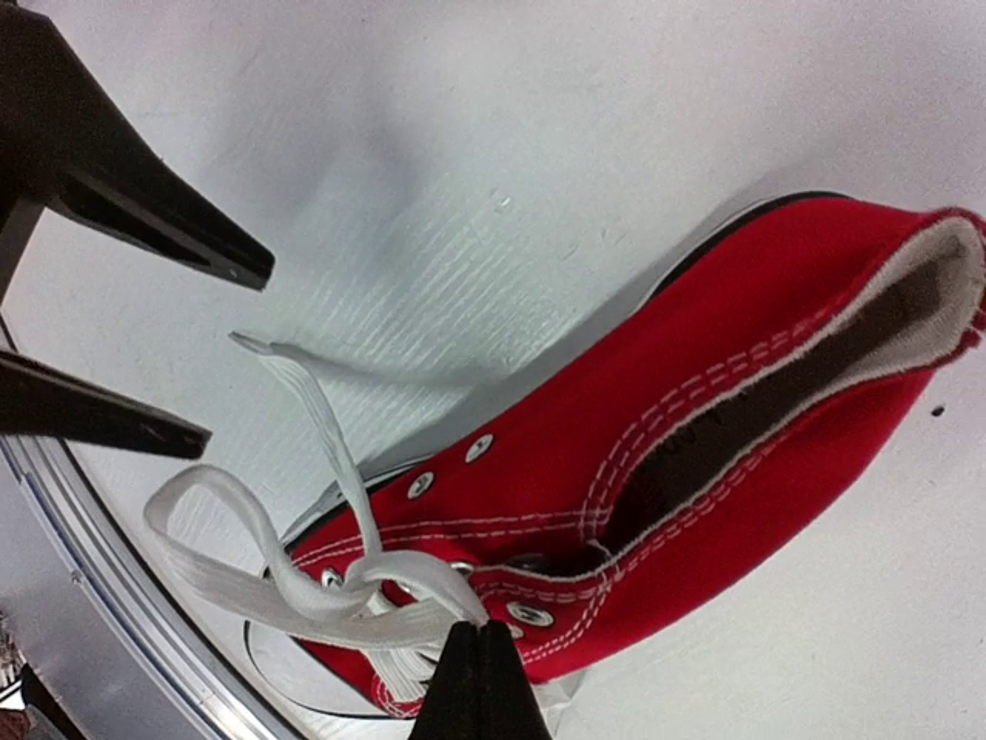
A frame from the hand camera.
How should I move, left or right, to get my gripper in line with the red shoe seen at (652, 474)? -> right
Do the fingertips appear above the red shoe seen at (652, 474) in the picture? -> no
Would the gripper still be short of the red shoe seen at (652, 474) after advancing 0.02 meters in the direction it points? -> no
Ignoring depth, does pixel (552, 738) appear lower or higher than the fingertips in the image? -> lower
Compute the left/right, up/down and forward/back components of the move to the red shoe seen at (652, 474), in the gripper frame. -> 0.027 meters right, 0.032 meters up and 0.010 meters forward
